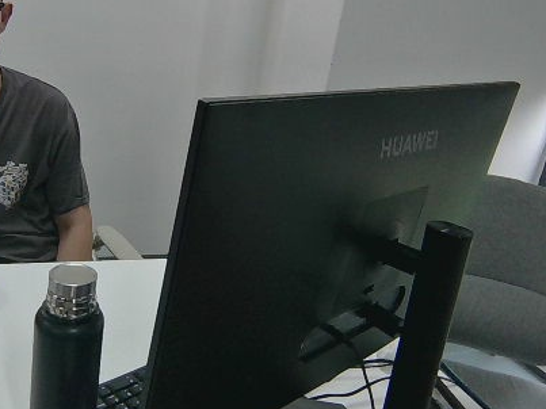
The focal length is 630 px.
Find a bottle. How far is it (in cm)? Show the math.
Location: (68, 320)
Opposite edges: (32, 367), (98, 372)
Size in pixels = sqrt((98 - 32)**2 + (372 - 367)**2) = 66 px
Real size ~ 6.7 cm
Distance from the camera = focal length * real size / size in pixels = 630 * 6.7 / 66 = 64.0 cm
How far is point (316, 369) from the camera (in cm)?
63.7
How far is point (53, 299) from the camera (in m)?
0.617
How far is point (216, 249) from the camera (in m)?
0.453
